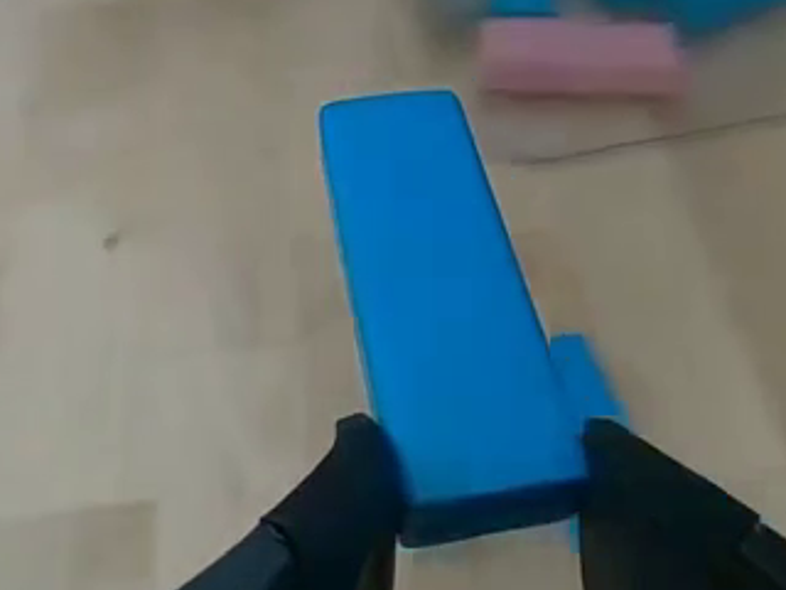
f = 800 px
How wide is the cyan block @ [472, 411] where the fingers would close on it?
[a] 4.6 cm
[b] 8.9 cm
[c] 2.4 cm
c
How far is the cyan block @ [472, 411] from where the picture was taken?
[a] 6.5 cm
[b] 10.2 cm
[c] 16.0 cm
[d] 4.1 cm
b
